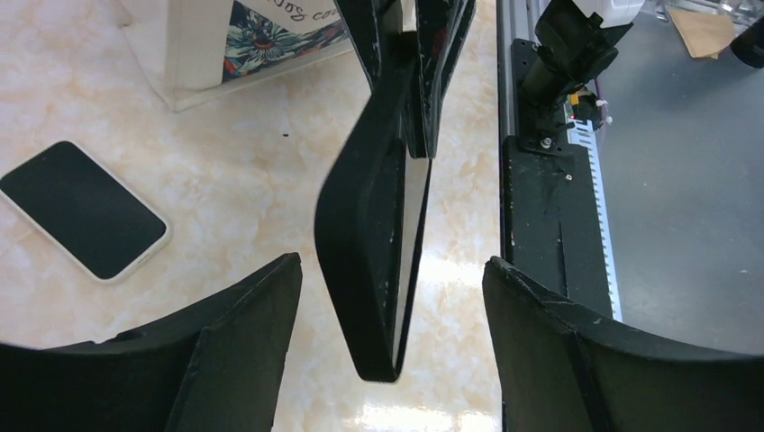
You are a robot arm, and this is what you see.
* **the phone distance (gripper tips):** 35.1 cm.
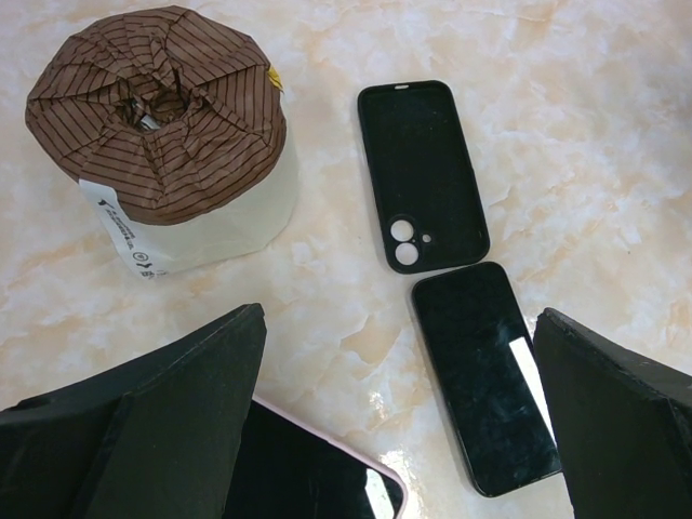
* **the black phone case at x=426, y=195 distance (gripper tips):** 21.4 cm.
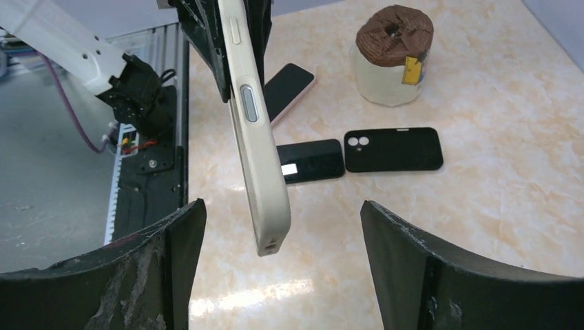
* **the brown lid distance (gripper tips):** 41.4 cm.
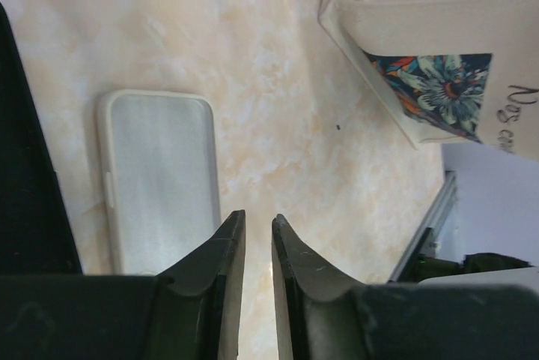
* **the black case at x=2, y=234 distance (gripper tips):** 11.3 cm.
